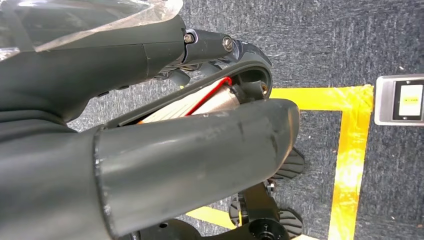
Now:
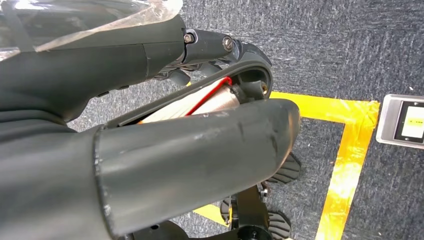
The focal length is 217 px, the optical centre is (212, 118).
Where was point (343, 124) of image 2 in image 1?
[340, 112]
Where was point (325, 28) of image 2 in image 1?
[309, 21]
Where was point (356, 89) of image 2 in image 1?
[348, 76]
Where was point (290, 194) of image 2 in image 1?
[297, 189]
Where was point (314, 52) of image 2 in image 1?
[302, 45]
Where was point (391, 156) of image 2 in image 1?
[392, 137]
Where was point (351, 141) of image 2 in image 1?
[351, 127]
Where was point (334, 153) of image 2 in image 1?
[335, 141]
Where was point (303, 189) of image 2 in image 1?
[310, 182]
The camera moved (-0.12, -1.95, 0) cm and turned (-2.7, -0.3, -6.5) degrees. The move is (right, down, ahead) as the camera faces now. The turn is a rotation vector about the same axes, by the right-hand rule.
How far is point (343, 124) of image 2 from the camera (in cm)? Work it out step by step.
Same point in image 1: (340, 112)
Lens distortion: small
With the camera's turn undone = (340, 112) rotated by (2.7, 0.3, 6.5) degrees = (342, 116)
Shift in y = 116 - 124 = -8 px, too small to triangulate
Depth ~ 52.6 cm
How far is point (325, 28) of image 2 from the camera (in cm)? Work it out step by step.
Same point in image 1: (309, 21)
Lens distortion: small
With the camera's turn undone = (309, 21) rotated by (2.7, 0.3, 6.5) degrees = (324, 20)
Shift in y = 20 - 28 = -8 px, too small to triangulate
Depth ~ 51.8 cm
